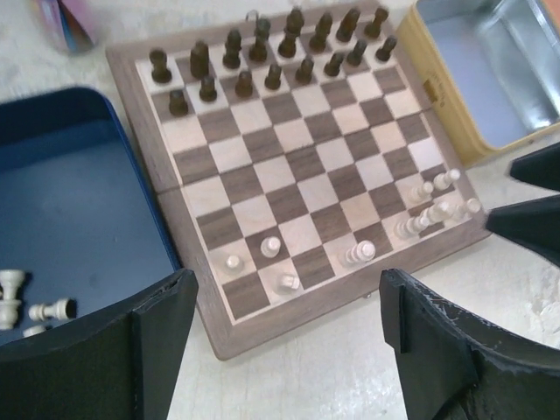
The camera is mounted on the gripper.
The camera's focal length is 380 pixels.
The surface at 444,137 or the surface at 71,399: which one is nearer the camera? surface at 71,399
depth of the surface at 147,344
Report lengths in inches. 4.1
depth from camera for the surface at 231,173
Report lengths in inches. 13.0
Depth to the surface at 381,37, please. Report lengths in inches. 15.5
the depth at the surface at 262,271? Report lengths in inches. 12.3
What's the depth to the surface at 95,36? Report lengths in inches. 14.1
